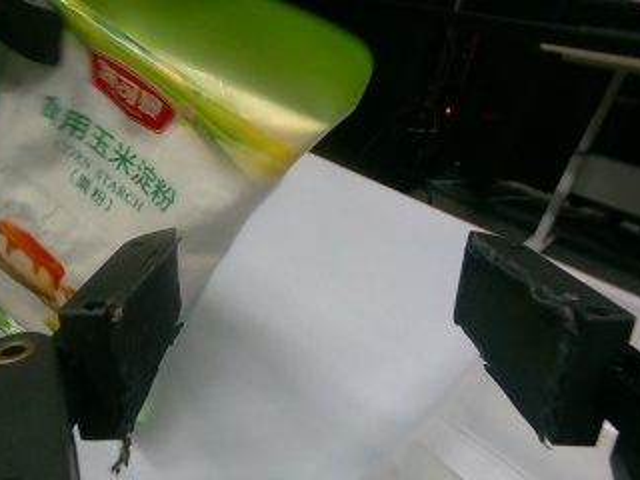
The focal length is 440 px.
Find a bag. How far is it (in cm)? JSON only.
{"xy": [113, 171], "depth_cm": 17.5}
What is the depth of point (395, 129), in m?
1.806
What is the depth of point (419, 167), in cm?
203.0
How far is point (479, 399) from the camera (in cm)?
31.2
